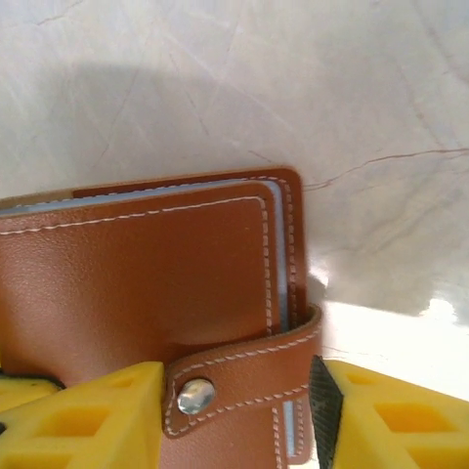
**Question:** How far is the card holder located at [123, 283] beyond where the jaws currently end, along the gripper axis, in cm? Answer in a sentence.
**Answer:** It's 0.7 centimeters.

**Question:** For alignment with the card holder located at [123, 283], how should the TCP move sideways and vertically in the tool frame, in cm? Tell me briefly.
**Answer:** 2.7 centimeters to the left and 2.3 centimeters up.

